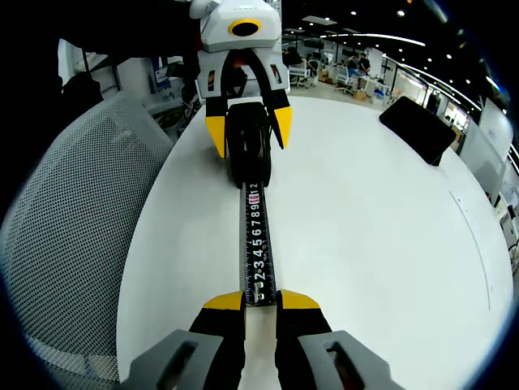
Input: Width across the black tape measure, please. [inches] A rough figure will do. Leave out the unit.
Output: 1
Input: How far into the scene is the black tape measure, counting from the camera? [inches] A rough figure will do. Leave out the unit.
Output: 5
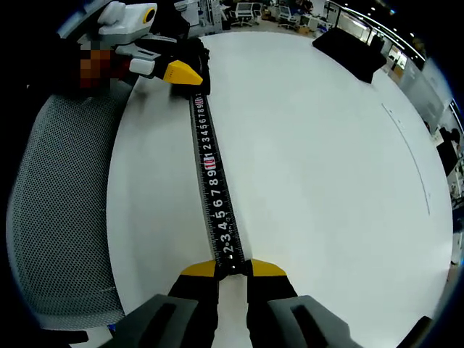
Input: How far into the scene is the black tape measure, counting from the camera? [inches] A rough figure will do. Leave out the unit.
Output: 4
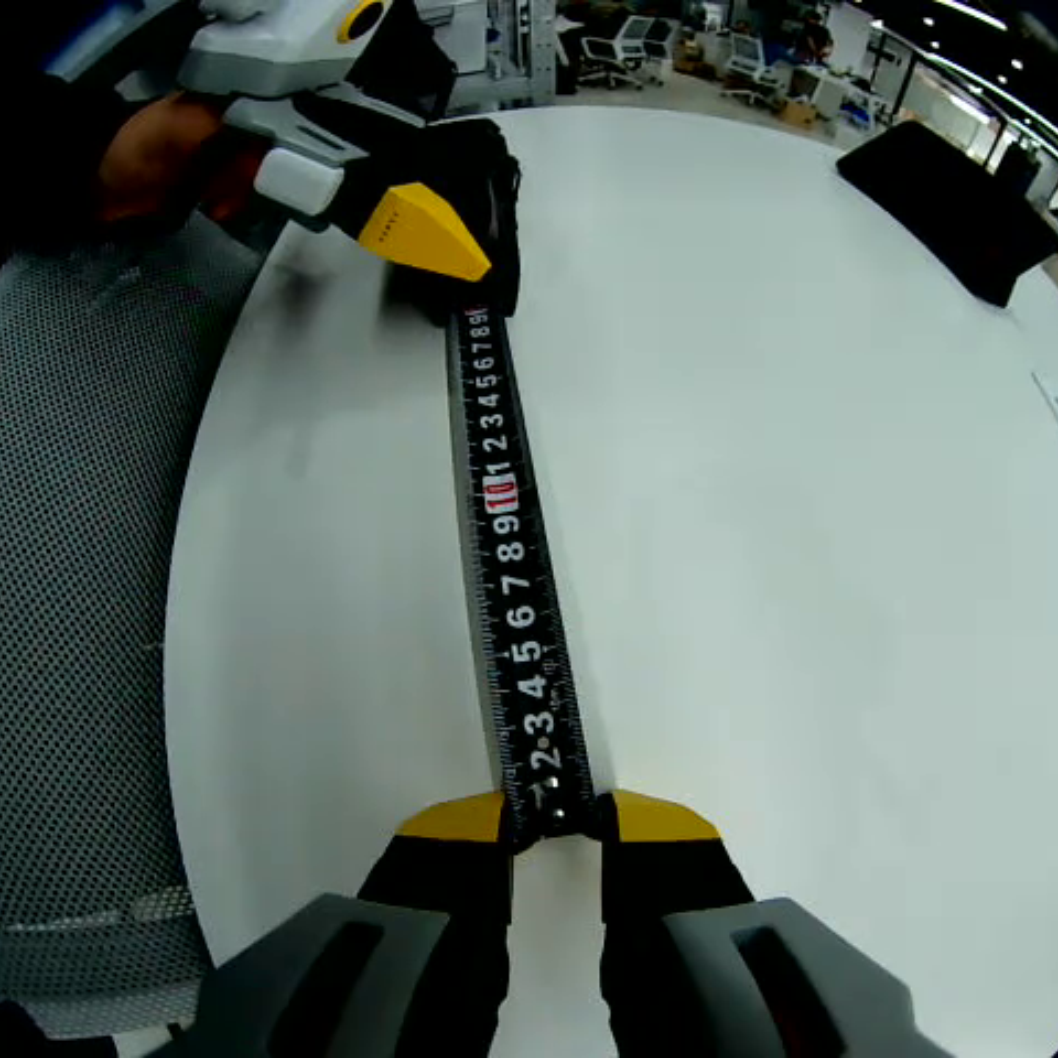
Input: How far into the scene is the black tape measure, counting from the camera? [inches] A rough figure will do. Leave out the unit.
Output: 5
